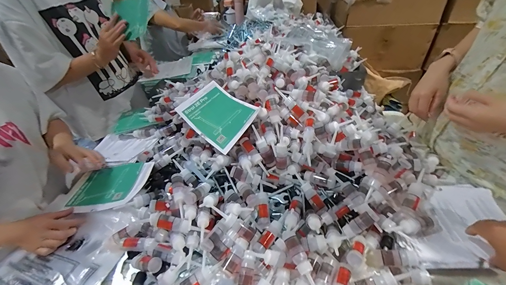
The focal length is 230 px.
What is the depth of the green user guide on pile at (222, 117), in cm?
60.5
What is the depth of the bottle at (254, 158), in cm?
55.4
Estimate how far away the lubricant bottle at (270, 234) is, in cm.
46.0
